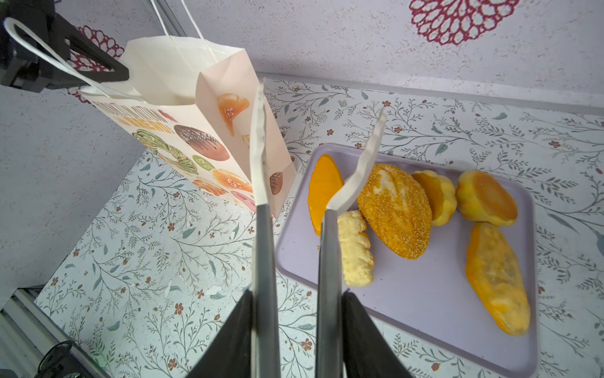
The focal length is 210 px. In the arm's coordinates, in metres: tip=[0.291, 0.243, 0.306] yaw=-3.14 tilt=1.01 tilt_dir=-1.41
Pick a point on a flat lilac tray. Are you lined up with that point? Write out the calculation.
Flat lilac tray: at (425, 287)
Where the gripper would land if lowered vertically: (343, 312)
Offset right in the image: about 0.128 m
Offset up in the image: about 0.030 m
Image right, in the arm's axes = (cos(yaw), sin(yaw)) = (cos(-3.14), sin(-3.14)) = (-1.000, -0.002)
Image up, in the arm's axes = (-sin(yaw), cos(yaw)) = (0.002, -1.000)
Move = offset right * image right + offset up * image up = 0.128 * (-1.000, -0.002) + 0.030 * (0.002, -1.000) = (-0.128, -0.030) m
Target = tip + move = (0.291, 0.243) + (-0.128, -0.030) = (0.163, 0.213) m
Length of the move = sqrt((-0.128)^2 + (-0.030)^2) = 0.131 m
Lined up (within 0.02 m)? 0.131 >= 0.02, so no
